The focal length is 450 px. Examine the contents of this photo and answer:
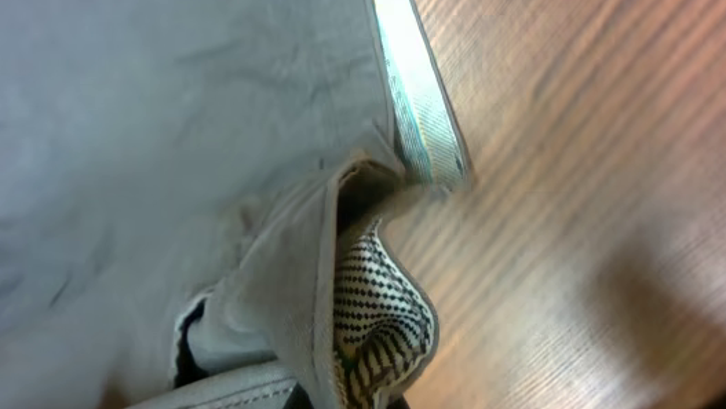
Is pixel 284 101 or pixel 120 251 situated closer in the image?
pixel 284 101

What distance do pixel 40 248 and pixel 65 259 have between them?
2.5cm

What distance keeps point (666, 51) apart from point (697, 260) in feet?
0.38

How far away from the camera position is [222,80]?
0.952ft

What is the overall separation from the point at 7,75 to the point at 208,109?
0.17m

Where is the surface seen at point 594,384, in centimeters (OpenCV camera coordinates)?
(14.5, 11.4, 28.1)

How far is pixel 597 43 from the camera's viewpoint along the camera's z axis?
245 mm

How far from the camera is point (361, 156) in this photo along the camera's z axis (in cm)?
27.5

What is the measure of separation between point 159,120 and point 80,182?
88 mm

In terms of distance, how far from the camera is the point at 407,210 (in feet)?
0.94

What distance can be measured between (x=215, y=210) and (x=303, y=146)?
0.08m

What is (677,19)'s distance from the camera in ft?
0.77

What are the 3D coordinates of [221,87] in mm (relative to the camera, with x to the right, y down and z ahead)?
(-93, -77, 291)

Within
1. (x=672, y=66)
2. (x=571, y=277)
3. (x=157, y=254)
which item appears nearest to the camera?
(x=672, y=66)

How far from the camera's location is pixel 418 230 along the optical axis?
28.7cm

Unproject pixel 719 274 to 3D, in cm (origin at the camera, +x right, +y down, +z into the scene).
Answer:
(19.9, 3.9, 25.4)

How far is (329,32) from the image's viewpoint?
0.27m

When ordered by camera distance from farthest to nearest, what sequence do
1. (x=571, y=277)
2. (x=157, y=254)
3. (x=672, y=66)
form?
(x=157, y=254) > (x=571, y=277) > (x=672, y=66)

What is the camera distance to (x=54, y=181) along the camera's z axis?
0.34m

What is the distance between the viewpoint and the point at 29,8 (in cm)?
31.0

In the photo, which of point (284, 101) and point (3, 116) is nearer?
point (284, 101)

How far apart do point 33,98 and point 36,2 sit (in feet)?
0.22

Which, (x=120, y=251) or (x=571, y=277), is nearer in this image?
(x=571, y=277)
